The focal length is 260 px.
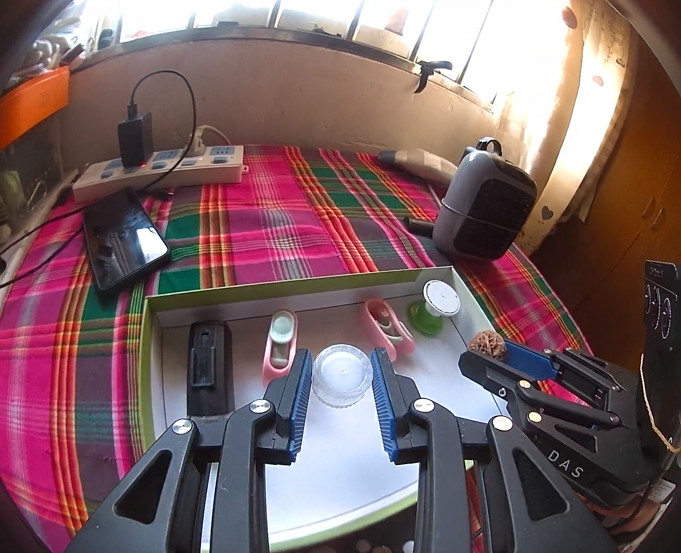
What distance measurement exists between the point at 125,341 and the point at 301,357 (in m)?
0.14

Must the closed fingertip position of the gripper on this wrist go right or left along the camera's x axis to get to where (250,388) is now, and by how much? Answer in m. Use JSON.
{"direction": "left", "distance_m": 0.055}

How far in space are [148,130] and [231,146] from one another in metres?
0.13

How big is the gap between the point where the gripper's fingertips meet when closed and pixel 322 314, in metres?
0.07

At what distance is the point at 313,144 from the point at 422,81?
0.870ft

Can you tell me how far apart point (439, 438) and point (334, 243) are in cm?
21.4

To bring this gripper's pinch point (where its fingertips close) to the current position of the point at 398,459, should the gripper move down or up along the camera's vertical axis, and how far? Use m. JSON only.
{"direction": "down", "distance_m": 0.017}

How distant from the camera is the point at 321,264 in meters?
0.23

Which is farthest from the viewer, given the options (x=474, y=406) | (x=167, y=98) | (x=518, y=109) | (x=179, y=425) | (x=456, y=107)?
(x=456, y=107)

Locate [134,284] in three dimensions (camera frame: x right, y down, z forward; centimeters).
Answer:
(-16.8, -0.4, 16.6)

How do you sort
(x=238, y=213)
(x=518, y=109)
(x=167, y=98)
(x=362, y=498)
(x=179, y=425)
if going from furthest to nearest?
(x=518, y=109) > (x=167, y=98) > (x=238, y=213) > (x=362, y=498) > (x=179, y=425)

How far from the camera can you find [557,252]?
2.473ft

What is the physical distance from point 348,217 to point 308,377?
22.1 cm

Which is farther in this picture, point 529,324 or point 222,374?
point 529,324

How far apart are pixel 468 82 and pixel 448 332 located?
59.8 centimetres

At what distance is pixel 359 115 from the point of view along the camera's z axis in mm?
427

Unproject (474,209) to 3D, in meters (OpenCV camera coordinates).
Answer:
(0.140, -0.084, 0.239)

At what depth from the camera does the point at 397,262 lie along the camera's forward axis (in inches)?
10.37

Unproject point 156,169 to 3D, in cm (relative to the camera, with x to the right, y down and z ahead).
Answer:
(-22.4, -14.6, 23.8)

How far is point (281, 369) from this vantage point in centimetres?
14.2

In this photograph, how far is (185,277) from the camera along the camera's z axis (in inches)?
7.22

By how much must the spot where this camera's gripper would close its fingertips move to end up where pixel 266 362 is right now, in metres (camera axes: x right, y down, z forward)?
(-0.041, 0.006, 0.009)

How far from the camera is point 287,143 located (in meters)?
0.43

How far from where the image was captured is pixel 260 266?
0.21 m

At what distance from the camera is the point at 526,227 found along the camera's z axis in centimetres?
74.4

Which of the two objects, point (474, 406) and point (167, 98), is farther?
point (167, 98)

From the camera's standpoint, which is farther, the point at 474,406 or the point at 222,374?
the point at 474,406
